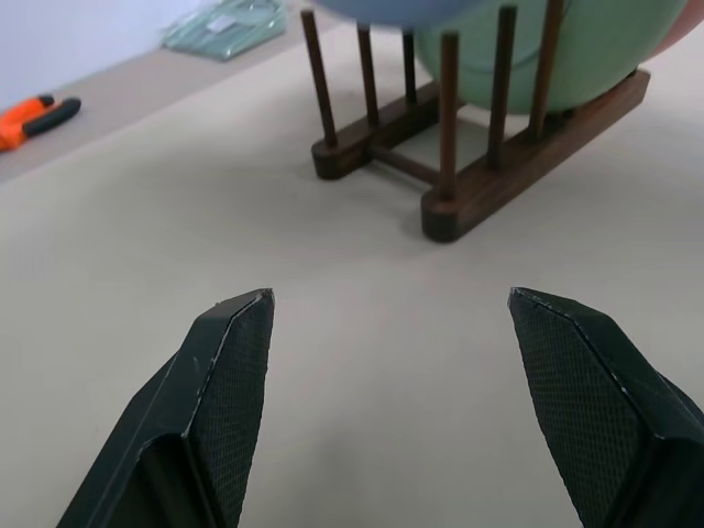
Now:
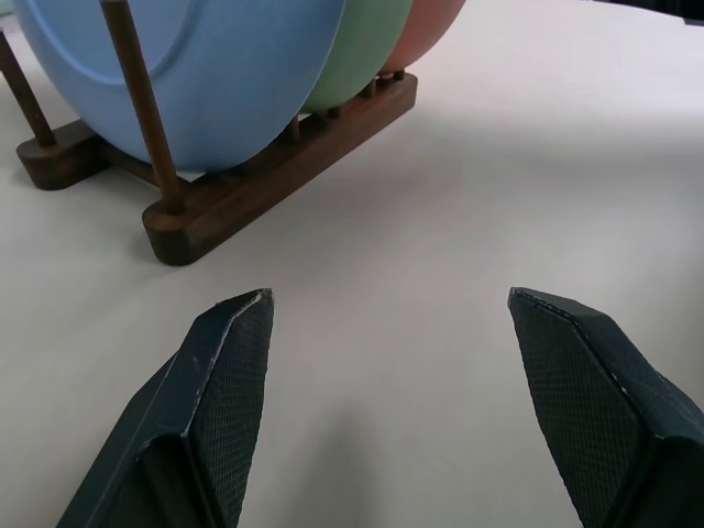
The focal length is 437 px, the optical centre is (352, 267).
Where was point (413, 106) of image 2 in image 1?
[641, 102]
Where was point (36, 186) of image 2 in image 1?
[318, 177]
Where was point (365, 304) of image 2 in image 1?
[620, 284]
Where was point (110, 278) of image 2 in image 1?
[394, 249]
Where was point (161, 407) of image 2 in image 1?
on the gripper
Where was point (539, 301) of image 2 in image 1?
on the gripper
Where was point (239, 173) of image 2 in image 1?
[492, 167]
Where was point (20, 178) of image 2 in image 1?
[306, 170]
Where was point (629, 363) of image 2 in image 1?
on the gripper
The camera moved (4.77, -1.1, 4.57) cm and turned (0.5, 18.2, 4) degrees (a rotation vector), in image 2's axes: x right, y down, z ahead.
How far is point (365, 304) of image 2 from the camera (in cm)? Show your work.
In image 1: (620, 284)
Lens distortion: small
With the camera's turn undone = (620, 284) rotated by (-0.5, -18.2, -4) degrees = (456, 274)
Disparity in x = 456 - 365 = 91 px
Pixels from centre = 456 - 352 = 104 px
Depth = (focal length * move right - pixels from centre * move ahead) / disparity = (437 * 4.77 - 104 * 4.57) / 91 = (2084.49 - 475.28) / 91 = 1609.21 / 91 = 17.7 cm
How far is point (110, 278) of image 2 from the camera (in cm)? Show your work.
In image 1: (394, 249)
Lens distortion: small
With the camera's turn undone = (394, 249) rotated by (-0.5, -18.2, -4) degrees = (252, 255)
Disparity in x = 252 - 110 = 142 px
Pixels from centre = 252 - 352 = -100 px
Depth = (focal length * move right - pixels from centre * move ahead) / disparity = (437 * 4.77 - (-100) * 4.57) / 142 = (2084.49 - (-457)) / 142 = 2541.49 / 142 = 17.9 cm
